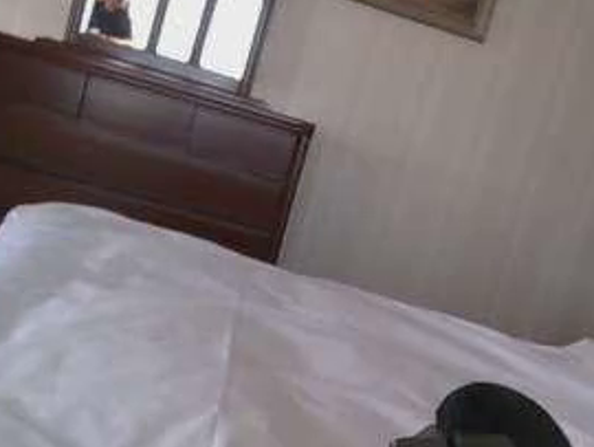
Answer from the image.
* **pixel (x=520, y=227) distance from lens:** 364 cm.
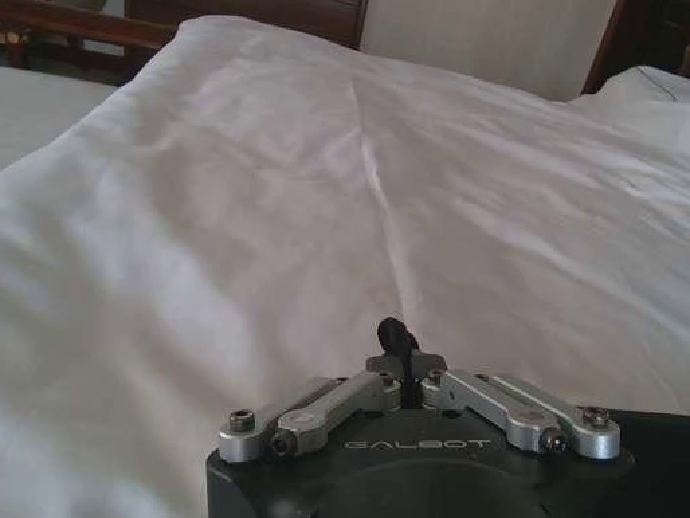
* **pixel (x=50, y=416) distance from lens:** 21 cm.
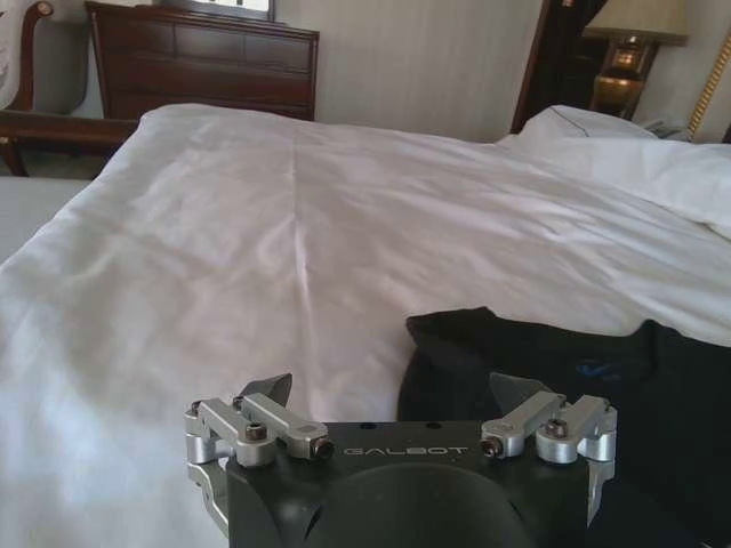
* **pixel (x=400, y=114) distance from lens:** 325 cm.
